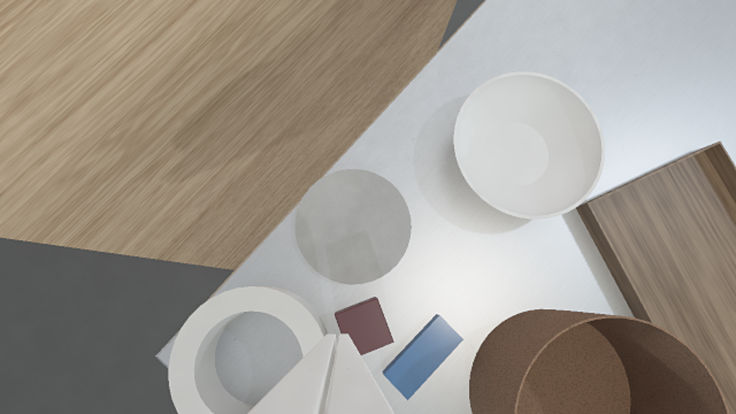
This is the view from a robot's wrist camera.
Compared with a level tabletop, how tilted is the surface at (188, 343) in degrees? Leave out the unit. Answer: 0
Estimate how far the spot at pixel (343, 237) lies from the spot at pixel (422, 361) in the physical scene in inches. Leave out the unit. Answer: 5
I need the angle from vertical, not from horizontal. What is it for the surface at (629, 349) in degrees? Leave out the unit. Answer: 1
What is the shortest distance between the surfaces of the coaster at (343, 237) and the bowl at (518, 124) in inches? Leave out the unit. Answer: 2
